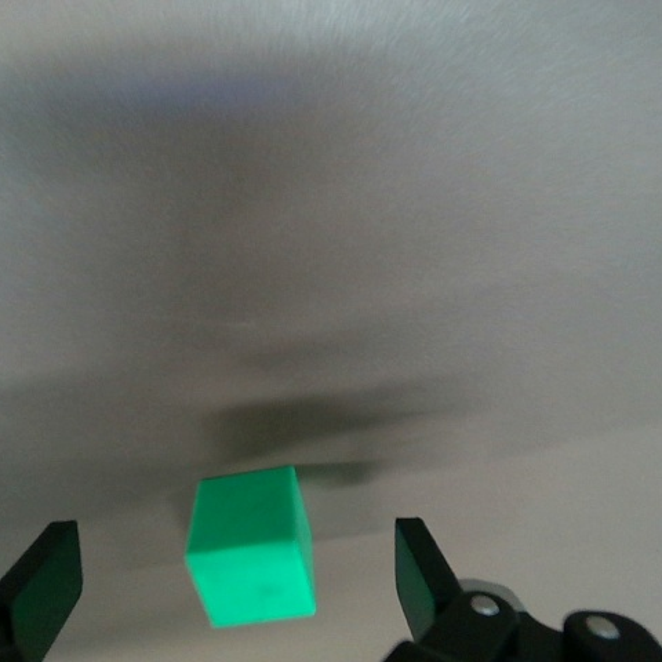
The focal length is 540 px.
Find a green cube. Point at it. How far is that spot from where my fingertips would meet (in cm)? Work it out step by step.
Where the fingertips would meet: at (238, 527), depth ≈ 16.4 cm
Green cube: at (250, 544), depth ≈ 16.0 cm
Forward = object depth - fingertip depth = 16.0 - 16.4 = -0.4 cm
Right of the fingertips ≈ 0.4 cm
Down from the fingertips ≈ 0.4 cm
Total distance = sqrt(forward^2 + right^2 + down^2) = sqrt((-0.4)^2 + 0.4^2 + 0.4^2) = 0.7 cm
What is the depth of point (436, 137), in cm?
13.7
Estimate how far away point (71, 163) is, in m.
0.14
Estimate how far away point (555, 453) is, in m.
0.18
